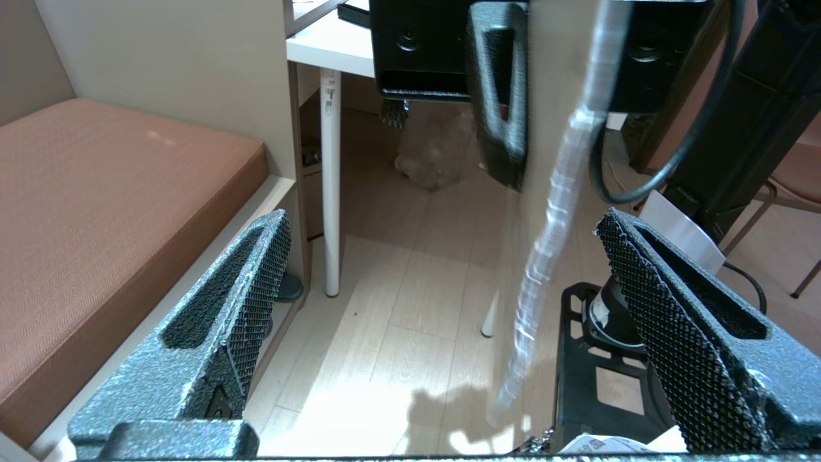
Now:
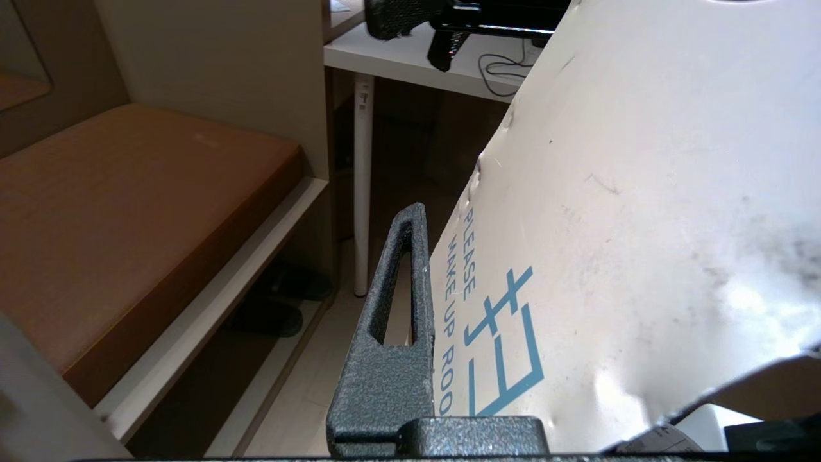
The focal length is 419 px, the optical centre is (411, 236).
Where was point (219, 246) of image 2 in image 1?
[178, 253]
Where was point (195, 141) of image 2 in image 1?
[150, 140]
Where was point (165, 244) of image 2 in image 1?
[117, 254]
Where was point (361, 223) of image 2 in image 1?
[330, 222]
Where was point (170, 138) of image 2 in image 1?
[123, 137]
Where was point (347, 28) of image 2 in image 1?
[311, 20]
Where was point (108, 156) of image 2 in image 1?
[52, 157]
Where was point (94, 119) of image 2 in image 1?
[35, 116]
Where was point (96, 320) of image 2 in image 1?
[39, 340]
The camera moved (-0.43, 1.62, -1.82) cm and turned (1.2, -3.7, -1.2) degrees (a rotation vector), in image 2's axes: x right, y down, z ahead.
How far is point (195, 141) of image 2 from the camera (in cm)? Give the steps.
Same point in image 1: (150, 140)
Lens distortion: small
Without the rotation = (150, 140) rotated by (-1.2, 3.7, 1.2) degrees = (189, 148)
Parallax in y = 148 − 141 = 7 px, too small to triangulate
Depth ≈ 84.5 cm
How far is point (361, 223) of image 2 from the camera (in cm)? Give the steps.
Same point in image 1: (330, 222)
Lens distortion: small
Without the rotation = (330, 222) rotated by (-1.2, 3.7, 1.2) degrees = (358, 229)
Parallax in y = 229 − 223 = 6 px, too small to triangulate
Depth ≈ 105.8 cm
